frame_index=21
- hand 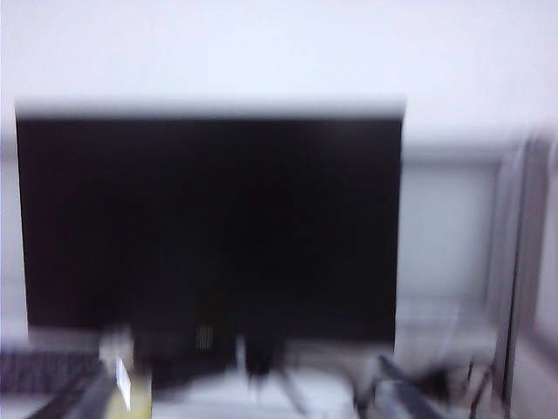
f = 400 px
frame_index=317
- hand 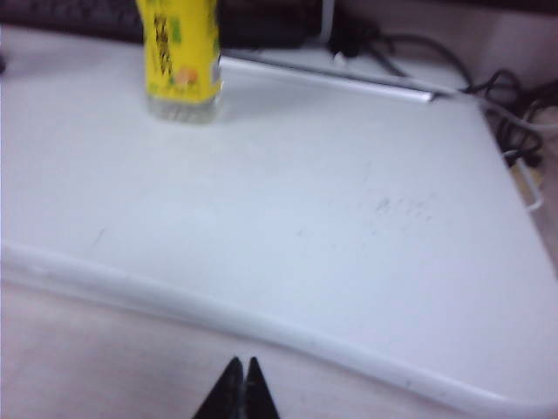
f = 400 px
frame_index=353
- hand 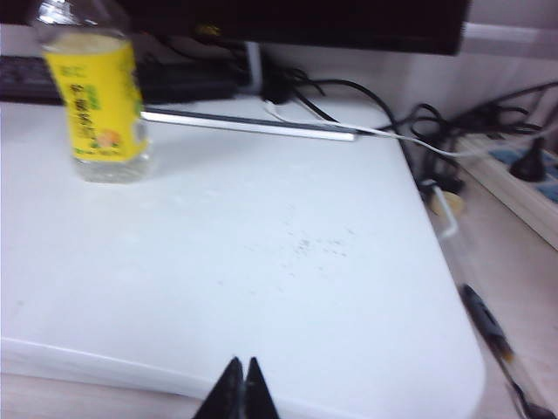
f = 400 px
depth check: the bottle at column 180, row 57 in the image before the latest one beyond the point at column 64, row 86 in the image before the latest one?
nope
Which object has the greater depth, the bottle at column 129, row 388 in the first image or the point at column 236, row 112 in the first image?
The point at column 236, row 112 in the first image, I'd say.
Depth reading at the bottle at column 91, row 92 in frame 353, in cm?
It's about 28.7 cm away.
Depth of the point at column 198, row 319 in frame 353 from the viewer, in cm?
The depth is 21.8 cm.
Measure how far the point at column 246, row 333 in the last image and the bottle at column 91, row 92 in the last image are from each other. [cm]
Just about 20.5 cm.
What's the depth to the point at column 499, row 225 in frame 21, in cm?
The camera is 63.3 cm from the point at column 499, row 225 in frame 21.
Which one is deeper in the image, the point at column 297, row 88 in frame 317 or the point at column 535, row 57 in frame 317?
It would be the point at column 535, row 57 in frame 317.
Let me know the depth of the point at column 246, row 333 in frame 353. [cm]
The camera is 21.1 cm from the point at column 246, row 333 in frame 353.
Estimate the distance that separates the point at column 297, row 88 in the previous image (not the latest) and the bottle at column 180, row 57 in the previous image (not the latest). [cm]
That's roughly 14.8 cm.
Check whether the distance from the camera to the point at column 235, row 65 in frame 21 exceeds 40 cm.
yep
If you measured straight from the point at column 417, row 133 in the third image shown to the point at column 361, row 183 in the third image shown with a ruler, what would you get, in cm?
approx 21.1 cm
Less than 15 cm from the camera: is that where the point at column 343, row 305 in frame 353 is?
nope
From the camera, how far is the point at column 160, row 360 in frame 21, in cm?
63.6 cm from the camera.
